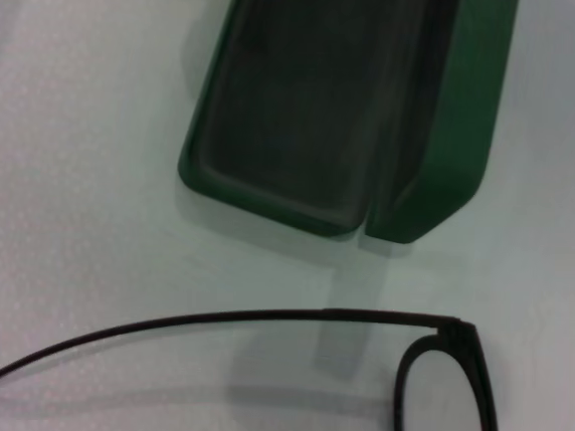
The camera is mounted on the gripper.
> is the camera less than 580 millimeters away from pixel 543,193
yep
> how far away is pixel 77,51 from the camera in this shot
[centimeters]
Roughly 18.2 centimeters.
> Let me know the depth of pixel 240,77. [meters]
Approximately 0.194 meters.
